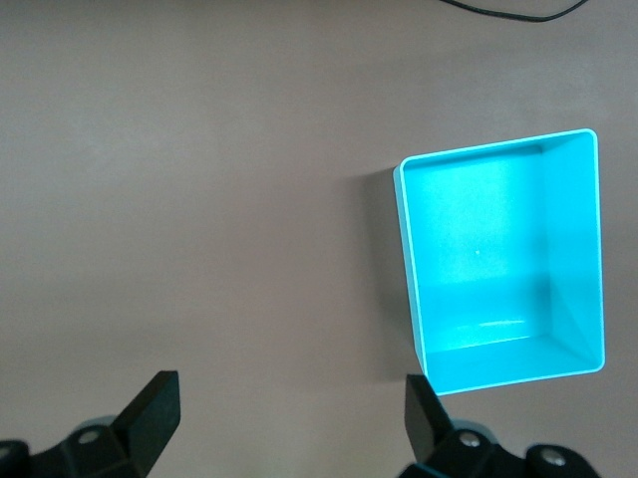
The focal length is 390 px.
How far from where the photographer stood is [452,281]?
1.965ft

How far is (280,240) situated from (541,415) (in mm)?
523

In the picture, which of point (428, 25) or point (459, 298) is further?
point (459, 298)

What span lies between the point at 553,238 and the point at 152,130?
24.24 inches

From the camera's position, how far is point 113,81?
1.786 feet

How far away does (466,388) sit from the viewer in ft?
1.698

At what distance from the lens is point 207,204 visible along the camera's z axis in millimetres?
575

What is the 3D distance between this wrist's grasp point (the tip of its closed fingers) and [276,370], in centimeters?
48.6

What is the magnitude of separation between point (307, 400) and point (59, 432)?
41.7 centimetres

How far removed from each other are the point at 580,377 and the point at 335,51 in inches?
25.38

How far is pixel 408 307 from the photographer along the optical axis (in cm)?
60.6

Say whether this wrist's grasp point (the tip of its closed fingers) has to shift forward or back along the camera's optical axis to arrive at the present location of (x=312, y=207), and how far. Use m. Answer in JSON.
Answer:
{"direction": "forward", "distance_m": 0.414}

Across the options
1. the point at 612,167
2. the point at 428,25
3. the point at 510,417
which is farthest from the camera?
the point at 510,417

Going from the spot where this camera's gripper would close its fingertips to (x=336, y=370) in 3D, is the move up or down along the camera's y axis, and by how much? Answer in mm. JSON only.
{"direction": "down", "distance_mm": 151}

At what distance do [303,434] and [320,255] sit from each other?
1.010 ft

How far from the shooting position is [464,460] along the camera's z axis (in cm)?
9.5

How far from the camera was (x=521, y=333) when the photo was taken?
614 mm

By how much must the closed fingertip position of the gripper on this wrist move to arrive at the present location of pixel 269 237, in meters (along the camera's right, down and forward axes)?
(-0.067, -0.064, 0.421)

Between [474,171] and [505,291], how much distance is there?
19.5cm

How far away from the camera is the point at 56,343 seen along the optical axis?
61.0 cm

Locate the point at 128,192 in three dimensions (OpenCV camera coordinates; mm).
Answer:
(-288, -71, 571)

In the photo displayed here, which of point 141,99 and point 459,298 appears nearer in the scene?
point 141,99

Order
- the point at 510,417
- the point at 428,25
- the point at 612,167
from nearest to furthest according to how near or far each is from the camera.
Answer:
the point at 428,25 < the point at 612,167 < the point at 510,417

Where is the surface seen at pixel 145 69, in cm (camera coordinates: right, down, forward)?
(-25.0, -24.3, 54.2)

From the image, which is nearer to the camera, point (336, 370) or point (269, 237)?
point (269, 237)

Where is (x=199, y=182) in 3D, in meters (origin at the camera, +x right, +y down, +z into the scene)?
(-0.180, -0.086, 0.569)

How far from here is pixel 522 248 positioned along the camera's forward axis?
1.939 ft
